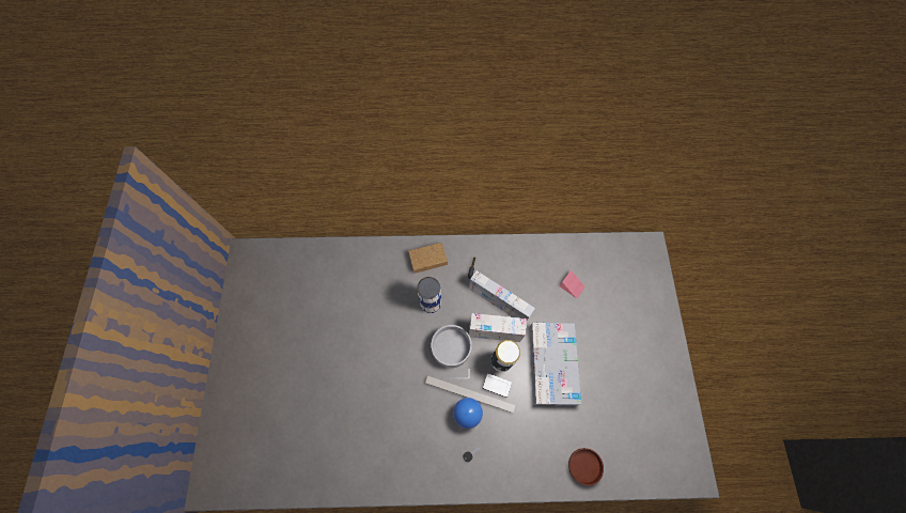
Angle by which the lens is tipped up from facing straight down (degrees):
21
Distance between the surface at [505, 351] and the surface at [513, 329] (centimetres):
8
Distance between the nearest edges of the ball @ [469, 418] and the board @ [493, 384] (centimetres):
4
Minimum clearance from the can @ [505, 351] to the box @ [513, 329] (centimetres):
2
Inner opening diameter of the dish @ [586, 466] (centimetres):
7
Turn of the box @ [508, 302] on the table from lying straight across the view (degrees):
34
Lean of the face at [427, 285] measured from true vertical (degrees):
89
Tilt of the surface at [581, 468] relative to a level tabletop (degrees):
0
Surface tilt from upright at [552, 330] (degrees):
90
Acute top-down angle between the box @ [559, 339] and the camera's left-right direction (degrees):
89
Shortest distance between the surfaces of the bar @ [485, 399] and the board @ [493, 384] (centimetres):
1
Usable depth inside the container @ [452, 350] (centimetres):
4
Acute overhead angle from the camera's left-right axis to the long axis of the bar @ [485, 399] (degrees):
18
